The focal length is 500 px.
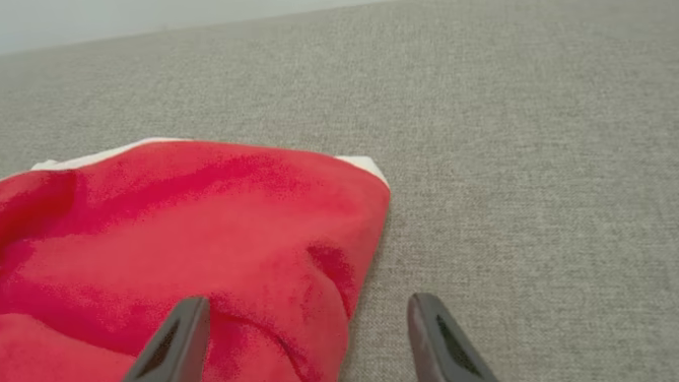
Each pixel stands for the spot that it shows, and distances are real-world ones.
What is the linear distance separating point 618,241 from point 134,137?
208 mm

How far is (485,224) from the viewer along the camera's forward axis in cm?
16.7

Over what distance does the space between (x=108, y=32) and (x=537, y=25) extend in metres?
0.445

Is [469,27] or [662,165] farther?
[469,27]

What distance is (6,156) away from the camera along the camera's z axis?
9.97 inches

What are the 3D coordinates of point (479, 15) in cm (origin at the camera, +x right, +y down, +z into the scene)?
(7.2, -8.8, 27.9)

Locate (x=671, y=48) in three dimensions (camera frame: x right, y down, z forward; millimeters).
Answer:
(140, -59, 225)

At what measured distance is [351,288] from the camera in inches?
5.44

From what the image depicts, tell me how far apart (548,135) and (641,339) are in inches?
3.46

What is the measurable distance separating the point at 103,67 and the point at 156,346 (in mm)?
272

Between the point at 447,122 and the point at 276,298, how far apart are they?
121mm

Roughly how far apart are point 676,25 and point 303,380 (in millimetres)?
234

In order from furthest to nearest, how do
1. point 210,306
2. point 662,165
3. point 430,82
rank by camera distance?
point 430,82 > point 662,165 > point 210,306

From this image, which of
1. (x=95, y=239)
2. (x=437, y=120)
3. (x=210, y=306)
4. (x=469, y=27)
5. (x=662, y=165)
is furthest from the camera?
(x=469, y=27)

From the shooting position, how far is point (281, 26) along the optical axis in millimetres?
316

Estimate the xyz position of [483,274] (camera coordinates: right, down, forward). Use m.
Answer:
(0.045, 0.026, 0.152)

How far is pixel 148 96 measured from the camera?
27.3 cm

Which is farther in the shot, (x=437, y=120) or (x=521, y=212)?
(x=437, y=120)

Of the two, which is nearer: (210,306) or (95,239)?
(210,306)

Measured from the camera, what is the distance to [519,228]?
0.163 m

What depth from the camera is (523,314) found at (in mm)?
140

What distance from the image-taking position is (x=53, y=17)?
538 mm

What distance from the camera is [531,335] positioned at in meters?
0.135
